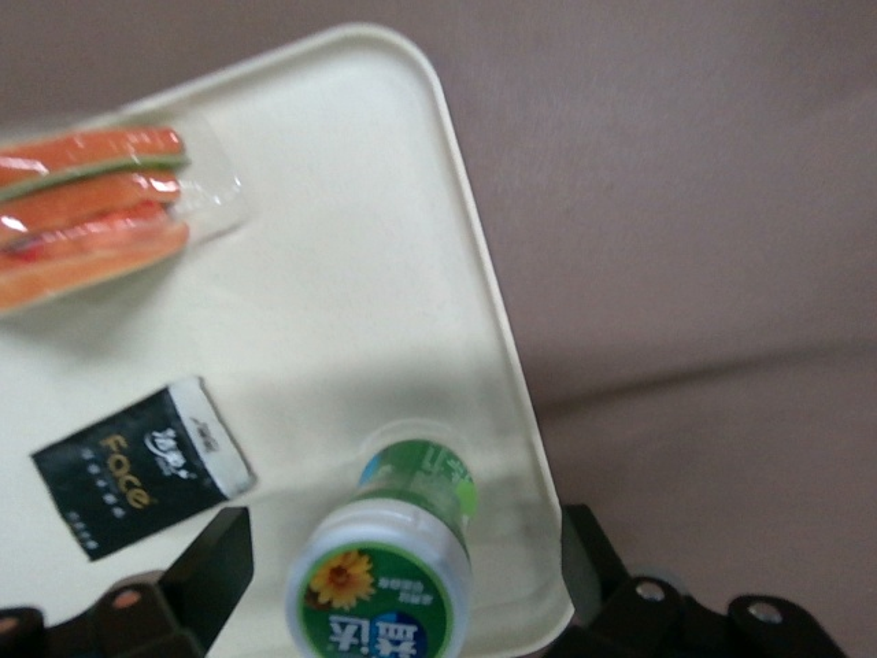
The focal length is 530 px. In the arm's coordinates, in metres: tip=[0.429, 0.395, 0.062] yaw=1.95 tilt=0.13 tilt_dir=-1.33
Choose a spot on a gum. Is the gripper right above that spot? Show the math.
Gum: at (389, 583)
Spot straight below the gripper: (411, 511)
Gap right in the image ~ -0.003 m
Gap up in the image ~ -0.013 m
Image right, in the arm's axes = (cos(yaw), sin(yaw)) = (cos(1.95), sin(1.95)) = (-0.370, 0.929)
Image up, in the arm's axes = (-sin(yaw), cos(yaw)) = (-0.929, -0.370)
Move = gap right * image right + gap up * image up = -0.003 * (-0.370, 0.929) + (-0.013) * (-0.929, -0.370) = (0.013, 0.002) m
Target = tip + move = (0.429, 0.395) + (0.013, 0.002) = (0.442, 0.397) m
Length of the move = sqrt(0.013**2 + 0.002**2) = 0.013 m
Lined up (within 0.02 m)? 0.013 < 0.02, so yes
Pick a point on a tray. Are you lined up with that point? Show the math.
Tray: at (341, 273)
Spot straight below the gripper: (411, 511)
Gap right in the image ~ -0.042 m
Gap up in the image ~ 0.070 m
Image right, in the arm's axes = (cos(yaw), sin(yaw)) = (cos(1.95), sin(1.95)) = (-0.370, 0.929)
Image up, in the arm's axes = (-sin(yaw), cos(yaw)) = (-0.929, -0.370)
Move = gap right * image right + gap up * image up = -0.042 * (-0.370, 0.929) + 0.070 * (-0.929, -0.370) = (-0.049, -0.065) m
Target = tip + move = (0.429, 0.395) + (-0.049, -0.065) = (0.380, 0.330) m
Length of the move = sqrt((-0.049)**2 + (-0.065)**2) = 0.081 m
Lined up (within 0.02 m)? 0.081 >= 0.02, so no
